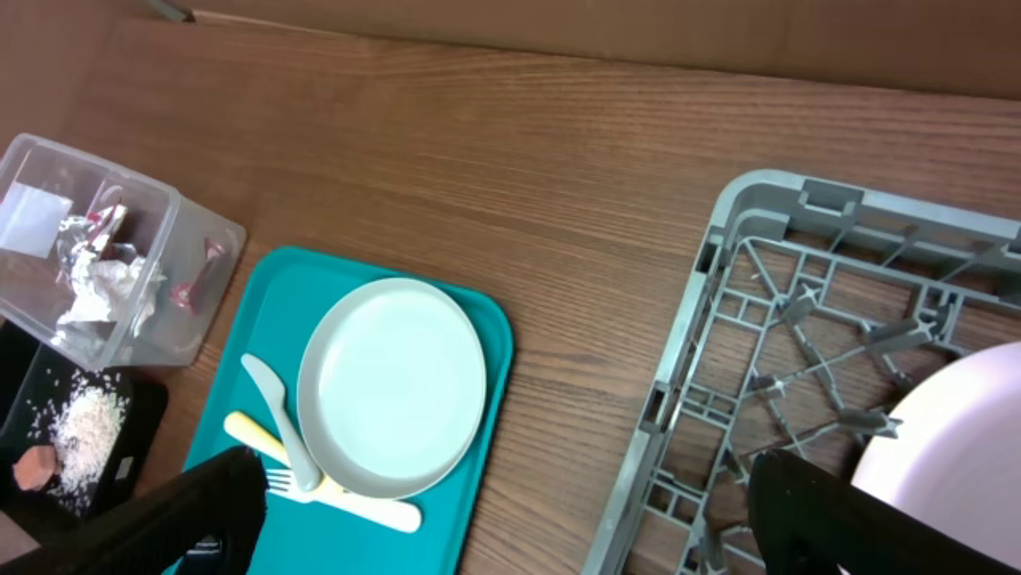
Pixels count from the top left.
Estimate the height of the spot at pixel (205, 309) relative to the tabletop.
Its height is 1.9 centimetres.
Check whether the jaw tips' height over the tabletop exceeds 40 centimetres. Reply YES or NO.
NO.
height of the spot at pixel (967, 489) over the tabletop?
Its height is 1.7 centimetres.
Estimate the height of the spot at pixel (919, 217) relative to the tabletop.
It's 9.7 centimetres up.
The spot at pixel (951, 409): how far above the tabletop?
Its height is 4.2 centimetres.
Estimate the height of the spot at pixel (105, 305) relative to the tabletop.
Its height is 5.8 centimetres.
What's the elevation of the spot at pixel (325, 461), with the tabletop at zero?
It's 2.0 centimetres up.
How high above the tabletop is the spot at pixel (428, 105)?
It's 0.0 centimetres up.
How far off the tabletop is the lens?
The camera is at 40.5 centimetres.
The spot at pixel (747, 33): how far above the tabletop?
It's 4.7 centimetres up.
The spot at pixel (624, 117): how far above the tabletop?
It's 0.0 centimetres up.
